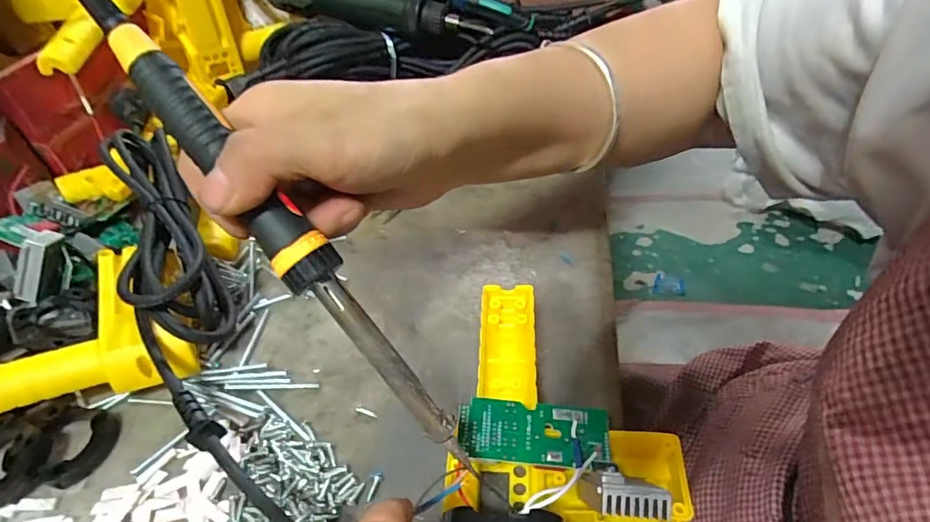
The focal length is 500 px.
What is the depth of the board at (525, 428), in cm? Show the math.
Edges: (458, 426), (609, 441)
Real size: about 7.8 cm
Size in pixels = sqrt((609 - 458)^2 + (441 - 426)^2) = 152 px
Depth = focal length * real size / size in pixels = 500 * 7.8 / 152 = 25.7 cm
